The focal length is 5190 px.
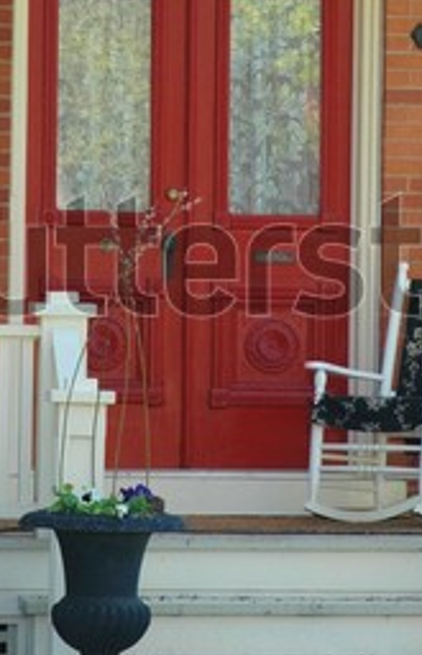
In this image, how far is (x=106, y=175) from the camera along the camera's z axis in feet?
72.9

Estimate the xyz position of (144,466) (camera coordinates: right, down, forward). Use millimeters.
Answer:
(-283, 594, 22118)

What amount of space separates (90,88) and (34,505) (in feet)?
11.8

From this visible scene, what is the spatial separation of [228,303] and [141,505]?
4.90 m

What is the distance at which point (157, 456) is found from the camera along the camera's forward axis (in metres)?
22.2

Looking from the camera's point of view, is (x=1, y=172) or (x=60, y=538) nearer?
(x=60, y=538)

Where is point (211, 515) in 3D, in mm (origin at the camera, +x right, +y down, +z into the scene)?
(0, 788, 21743)

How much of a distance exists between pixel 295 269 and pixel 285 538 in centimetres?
309

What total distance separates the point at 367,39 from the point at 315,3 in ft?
1.06

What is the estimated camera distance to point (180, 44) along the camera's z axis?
22351 millimetres

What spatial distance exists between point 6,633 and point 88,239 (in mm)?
3200

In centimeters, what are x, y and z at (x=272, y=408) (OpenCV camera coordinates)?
(26, 35, 2232)

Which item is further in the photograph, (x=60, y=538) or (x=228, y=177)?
(x=228, y=177)

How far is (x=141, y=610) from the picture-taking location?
17.3 meters

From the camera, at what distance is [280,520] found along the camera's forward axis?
21.2 meters

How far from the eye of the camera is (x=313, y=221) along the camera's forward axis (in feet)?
73.6

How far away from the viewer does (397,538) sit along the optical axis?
63.9 feet

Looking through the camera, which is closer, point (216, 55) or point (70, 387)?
point (70, 387)

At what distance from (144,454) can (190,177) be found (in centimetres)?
120

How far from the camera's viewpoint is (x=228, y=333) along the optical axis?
22282mm

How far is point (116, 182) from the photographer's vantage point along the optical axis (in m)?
22.2
